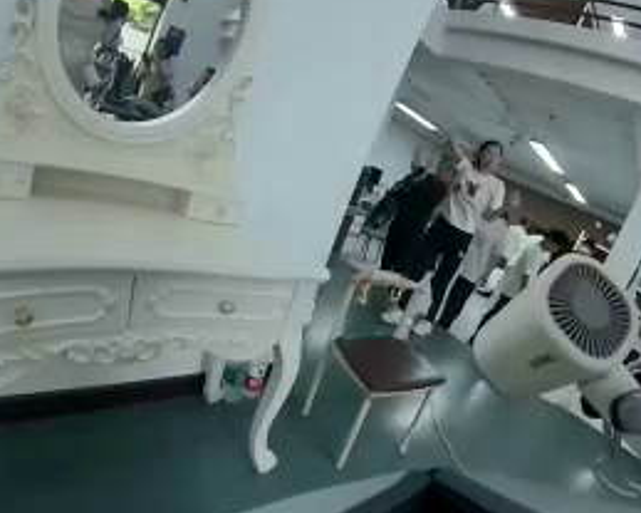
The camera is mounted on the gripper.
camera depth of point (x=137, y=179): 0.9 m
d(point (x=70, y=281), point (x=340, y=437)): 1.2 m
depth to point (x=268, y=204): 1.4 m
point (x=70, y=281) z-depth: 0.7 m
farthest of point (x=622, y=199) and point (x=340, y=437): point (x=622, y=199)
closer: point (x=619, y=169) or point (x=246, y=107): point (x=246, y=107)
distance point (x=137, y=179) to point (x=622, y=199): 4.9 m
